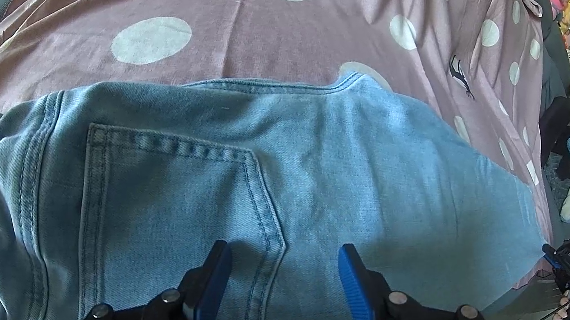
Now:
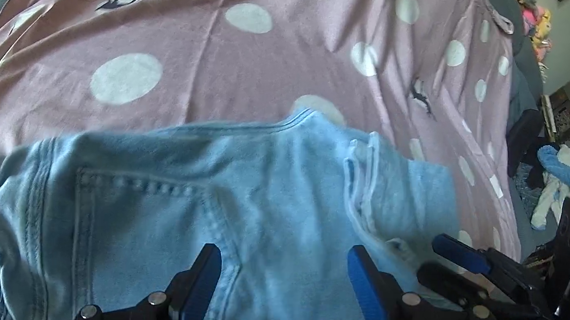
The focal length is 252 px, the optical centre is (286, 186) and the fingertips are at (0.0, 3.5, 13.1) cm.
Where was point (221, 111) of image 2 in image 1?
[261, 72]
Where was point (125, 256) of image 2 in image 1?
[146, 234]
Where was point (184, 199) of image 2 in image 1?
[222, 164]
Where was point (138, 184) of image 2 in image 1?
[166, 145]
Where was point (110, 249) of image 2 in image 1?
[127, 226]
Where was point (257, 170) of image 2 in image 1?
[308, 132]
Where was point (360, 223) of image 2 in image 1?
[420, 199]
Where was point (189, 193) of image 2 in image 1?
[228, 158]
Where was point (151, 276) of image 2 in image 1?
[178, 259]
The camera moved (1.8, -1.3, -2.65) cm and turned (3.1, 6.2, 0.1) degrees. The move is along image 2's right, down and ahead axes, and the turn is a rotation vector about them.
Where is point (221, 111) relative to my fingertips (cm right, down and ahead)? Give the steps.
Same point in image 1: (261, 72)
Lens distortion: too large to triangulate
Depth by eye ≈ 20.9 cm
Right of the camera ≈ -5.7 cm
Down from the camera ≈ -6.5 cm
From the fingertips = (right, down, depth) - fingertips = (-5.7, -6.5, 20.9) - (0.0, 3.5, 13.1) = (-5.7, -10.0, 7.8) cm
If I closed now, would that point be between the fingertips? no
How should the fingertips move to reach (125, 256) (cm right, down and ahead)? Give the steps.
Same point in image 1: (146, 234)
Lens distortion: too large to triangulate
Depth by eye ≈ 11.7 cm
Right of the camera ≈ -9.1 cm
Down from the camera ≈ 4.0 cm
From the fingertips = (right, down, depth) - fingertips = (-9.1, 4.0, 11.7) - (0.0, 3.5, 13.1) = (-9.1, 0.5, -1.4) cm
If I closed now, would that point be between the fingertips? no
